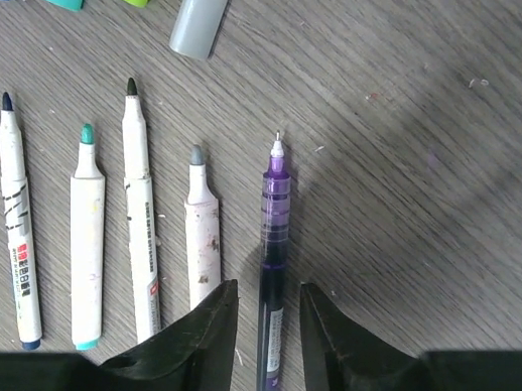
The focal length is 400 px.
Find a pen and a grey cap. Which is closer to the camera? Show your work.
Pen: at (9, 135), depth ≈ 16.2 cm
Grey cap: at (200, 17), depth ≈ 11.7 cm
Depths: 11.7 < 16.2
Closer: grey cap
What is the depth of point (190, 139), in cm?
14.3
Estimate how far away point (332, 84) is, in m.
0.119
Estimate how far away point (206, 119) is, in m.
0.138
